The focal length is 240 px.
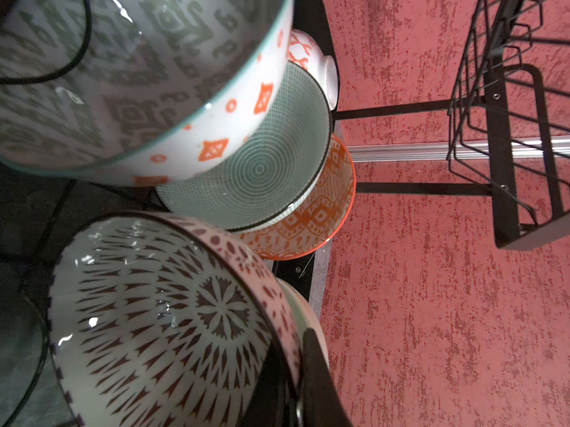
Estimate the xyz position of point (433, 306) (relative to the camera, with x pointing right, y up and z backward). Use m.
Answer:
(0.332, -0.193, -0.532)

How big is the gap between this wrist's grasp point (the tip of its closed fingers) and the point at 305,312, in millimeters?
61

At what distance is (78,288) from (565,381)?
70.7 cm

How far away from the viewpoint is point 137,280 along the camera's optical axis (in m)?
0.12

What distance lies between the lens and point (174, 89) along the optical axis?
129 mm

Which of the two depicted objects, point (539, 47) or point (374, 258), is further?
point (374, 258)

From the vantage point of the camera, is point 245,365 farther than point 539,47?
No

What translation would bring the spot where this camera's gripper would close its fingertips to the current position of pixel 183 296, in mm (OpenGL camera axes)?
(-56, 6, -37)

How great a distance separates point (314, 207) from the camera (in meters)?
0.20

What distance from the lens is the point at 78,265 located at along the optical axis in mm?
102

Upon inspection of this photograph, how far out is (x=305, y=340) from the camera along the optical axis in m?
0.08

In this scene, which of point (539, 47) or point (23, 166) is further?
point (539, 47)

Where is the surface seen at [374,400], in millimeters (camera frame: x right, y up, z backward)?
(190, -370, -513)

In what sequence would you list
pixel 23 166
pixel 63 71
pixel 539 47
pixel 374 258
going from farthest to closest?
1. pixel 374 258
2. pixel 539 47
3. pixel 63 71
4. pixel 23 166

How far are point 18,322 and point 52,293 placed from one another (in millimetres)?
33

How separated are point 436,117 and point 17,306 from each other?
713mm

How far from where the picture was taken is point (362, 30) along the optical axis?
43.0cm

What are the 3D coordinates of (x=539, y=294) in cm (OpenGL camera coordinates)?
(51.0, -15.1, -47.2)

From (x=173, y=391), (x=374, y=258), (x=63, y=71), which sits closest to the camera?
(x=63, y=71)

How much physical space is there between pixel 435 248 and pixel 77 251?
0.66m

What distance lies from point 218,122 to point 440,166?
2.399 ft

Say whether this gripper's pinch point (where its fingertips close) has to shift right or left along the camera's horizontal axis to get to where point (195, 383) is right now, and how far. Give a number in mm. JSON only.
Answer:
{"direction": "left", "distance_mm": 47}

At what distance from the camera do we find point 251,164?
16.5 cm

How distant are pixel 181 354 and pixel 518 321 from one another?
24.87 inches

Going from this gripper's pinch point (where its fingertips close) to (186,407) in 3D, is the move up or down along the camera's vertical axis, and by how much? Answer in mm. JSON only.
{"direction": "down", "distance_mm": 42}

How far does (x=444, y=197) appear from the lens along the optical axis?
60.9 centimetres

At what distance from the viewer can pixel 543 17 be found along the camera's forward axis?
1.148ft
